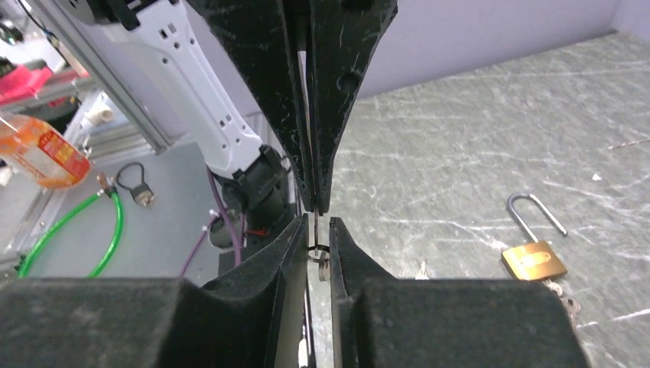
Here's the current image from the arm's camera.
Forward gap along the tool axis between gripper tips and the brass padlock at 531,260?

~10.6 centimetres

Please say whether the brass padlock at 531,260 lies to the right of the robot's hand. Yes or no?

yes

